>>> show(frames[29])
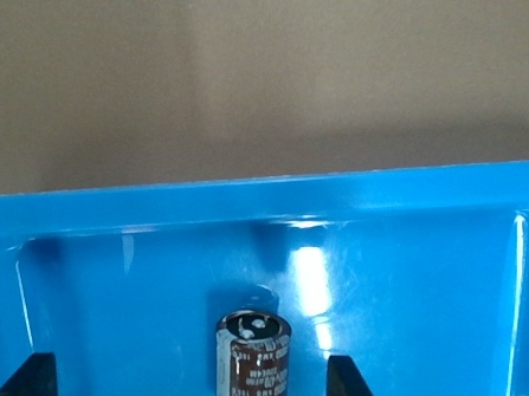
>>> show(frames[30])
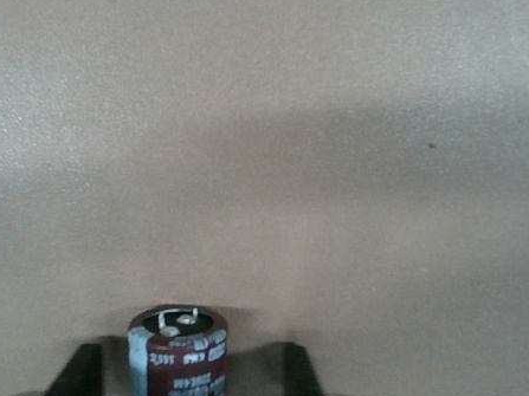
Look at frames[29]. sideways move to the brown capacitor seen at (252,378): right by 2 centimetres
